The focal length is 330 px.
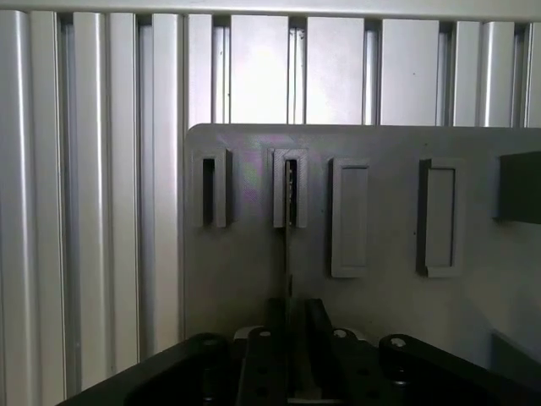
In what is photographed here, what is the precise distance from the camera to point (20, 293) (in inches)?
6.85

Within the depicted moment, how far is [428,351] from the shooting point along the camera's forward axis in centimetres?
9.5

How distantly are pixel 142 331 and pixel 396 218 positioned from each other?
147mm

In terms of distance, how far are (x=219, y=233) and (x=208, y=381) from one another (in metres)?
0.08

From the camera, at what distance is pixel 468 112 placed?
0.18m

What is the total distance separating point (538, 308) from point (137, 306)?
0.21 meters

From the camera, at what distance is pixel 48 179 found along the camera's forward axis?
172mm

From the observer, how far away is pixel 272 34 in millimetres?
172

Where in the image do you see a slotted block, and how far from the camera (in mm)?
(290, 190), 149 mm

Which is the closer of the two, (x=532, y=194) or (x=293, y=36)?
(x=532, y=194)

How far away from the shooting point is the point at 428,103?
17.5 centimetres

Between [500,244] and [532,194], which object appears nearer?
[532,194]

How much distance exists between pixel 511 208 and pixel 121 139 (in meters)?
0.20

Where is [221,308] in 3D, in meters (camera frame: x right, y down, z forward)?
(-0.025, 0.052, 0.170)

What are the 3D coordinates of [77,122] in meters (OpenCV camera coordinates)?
(-0.100, -0.044, 0.172)

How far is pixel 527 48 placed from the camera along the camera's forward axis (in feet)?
0.58

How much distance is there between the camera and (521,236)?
172mm
